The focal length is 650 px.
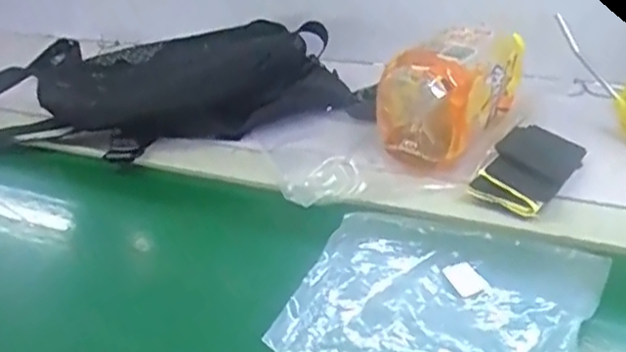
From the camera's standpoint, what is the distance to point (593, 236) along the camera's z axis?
488 mm

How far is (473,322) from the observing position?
0.419 meters

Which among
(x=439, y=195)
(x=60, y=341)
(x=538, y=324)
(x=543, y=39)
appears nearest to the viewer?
(x=538, y=324)

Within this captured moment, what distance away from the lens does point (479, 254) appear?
475mm

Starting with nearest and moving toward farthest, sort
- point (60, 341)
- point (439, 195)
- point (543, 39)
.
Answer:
point (439, 195) < point (60, 341) < point (543, 39)

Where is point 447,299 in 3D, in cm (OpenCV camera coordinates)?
(9.1, 8.4, 44.0)

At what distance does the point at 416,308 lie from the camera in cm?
43.3

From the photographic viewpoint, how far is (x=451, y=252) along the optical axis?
48.4 cm

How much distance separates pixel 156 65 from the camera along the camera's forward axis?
540 mm

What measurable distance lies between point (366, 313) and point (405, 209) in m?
0.121

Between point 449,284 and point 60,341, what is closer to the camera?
point 449,284

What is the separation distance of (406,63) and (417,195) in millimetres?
112

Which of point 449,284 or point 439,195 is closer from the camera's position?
point 449,284

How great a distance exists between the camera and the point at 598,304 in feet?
1.404

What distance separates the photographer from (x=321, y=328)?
0.433 m

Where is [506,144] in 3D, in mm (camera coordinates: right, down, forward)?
(164, -26, 554)

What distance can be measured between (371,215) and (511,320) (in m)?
0.151

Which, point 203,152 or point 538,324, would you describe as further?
point 203,152

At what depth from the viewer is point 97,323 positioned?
0.703 meters

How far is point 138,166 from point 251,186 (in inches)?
4.91

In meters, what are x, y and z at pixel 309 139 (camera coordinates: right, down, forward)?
(-0.004, -0.035, 0.641)

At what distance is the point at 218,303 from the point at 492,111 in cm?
35.7

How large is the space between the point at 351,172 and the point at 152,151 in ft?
0.699
